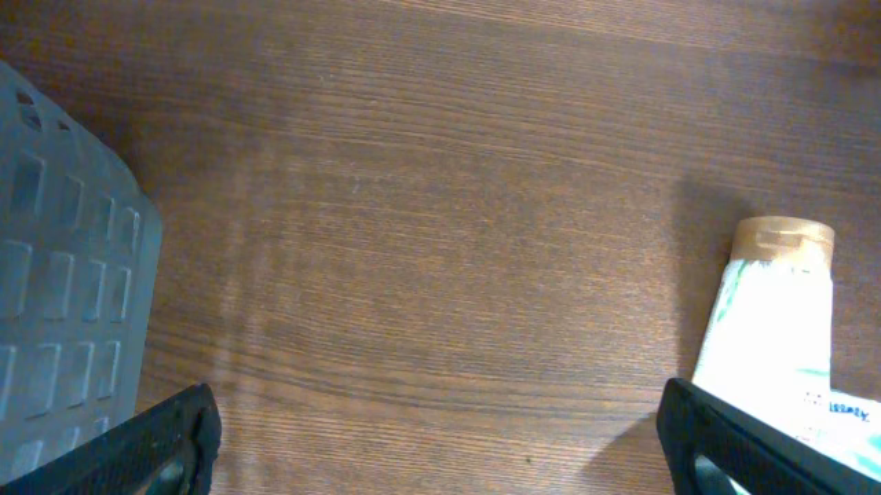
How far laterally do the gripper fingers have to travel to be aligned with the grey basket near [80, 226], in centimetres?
left by 16.3 centimetres

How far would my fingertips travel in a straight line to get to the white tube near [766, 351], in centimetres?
24.4 centimetres

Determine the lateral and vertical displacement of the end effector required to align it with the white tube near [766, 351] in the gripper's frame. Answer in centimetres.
right by 18.5 centimetres, down by 9.2 centimetres

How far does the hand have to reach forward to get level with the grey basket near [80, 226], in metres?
0.113 metres

